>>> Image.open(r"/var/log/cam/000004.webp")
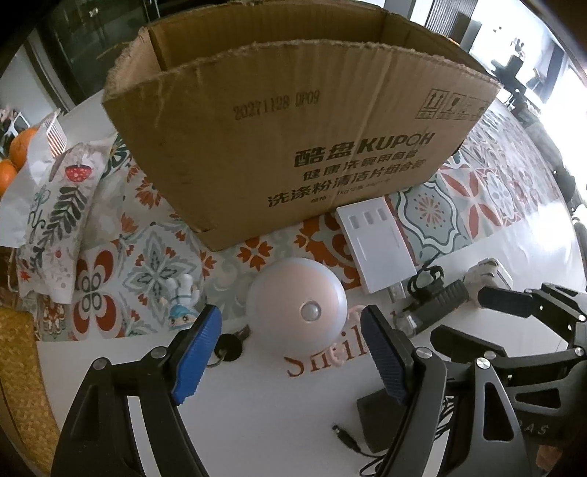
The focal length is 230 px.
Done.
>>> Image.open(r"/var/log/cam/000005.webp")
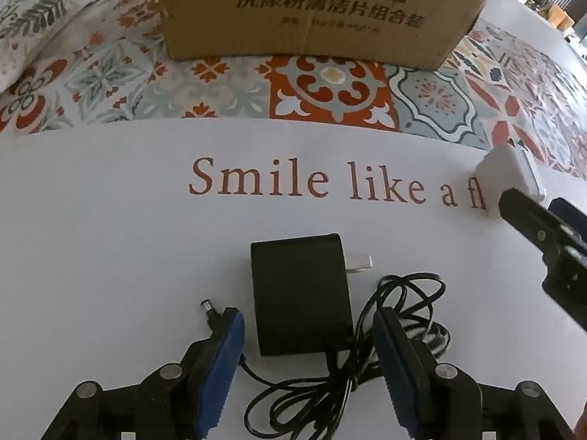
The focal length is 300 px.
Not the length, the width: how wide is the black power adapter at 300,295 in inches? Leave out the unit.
1.6

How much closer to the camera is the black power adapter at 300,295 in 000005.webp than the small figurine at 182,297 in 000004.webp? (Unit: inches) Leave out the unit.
1.0

